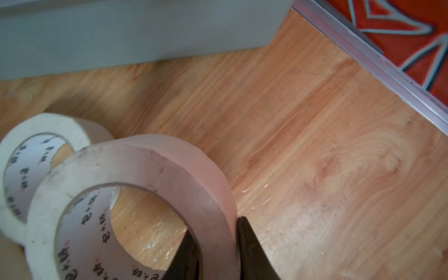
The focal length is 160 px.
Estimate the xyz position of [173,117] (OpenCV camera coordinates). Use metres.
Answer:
(-0.052, -0.021, 0.180)

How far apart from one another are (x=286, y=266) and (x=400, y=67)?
28.4cm

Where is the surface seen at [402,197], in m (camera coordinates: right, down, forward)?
(0.178, 0.055, 0.153)

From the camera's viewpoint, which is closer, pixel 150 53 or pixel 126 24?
pixel 126 24

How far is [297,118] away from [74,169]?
182mm

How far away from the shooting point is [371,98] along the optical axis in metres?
0.165

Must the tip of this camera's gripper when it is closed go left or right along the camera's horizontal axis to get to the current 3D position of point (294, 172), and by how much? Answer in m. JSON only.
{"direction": "right", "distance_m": 0.077}

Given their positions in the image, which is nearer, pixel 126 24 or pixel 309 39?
pixel 126 24

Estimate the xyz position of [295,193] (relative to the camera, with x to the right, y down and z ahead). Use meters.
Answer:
(0.079, 0.054, 0.162)

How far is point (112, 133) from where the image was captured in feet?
0.606

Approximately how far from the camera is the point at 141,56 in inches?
6.35

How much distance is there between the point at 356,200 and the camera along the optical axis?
0.156 meters

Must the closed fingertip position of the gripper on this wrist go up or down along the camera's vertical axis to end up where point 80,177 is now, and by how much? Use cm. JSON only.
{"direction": "up", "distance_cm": 3.4}

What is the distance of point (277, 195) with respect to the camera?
163 millimetres

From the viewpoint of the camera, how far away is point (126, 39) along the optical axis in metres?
0.132

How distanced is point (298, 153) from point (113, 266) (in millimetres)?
175

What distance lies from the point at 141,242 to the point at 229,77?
7.71 inches

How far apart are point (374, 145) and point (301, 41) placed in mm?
129

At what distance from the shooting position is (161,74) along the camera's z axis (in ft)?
0.612

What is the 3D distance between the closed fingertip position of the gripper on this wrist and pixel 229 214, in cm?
3.2

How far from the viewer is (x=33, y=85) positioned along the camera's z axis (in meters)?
0.202

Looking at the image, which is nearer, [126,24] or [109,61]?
[126,24]

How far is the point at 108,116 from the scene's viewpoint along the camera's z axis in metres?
0.188

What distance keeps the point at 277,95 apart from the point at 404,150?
135mm

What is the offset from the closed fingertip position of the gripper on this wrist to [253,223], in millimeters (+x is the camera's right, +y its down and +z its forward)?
(35, 33, 67)
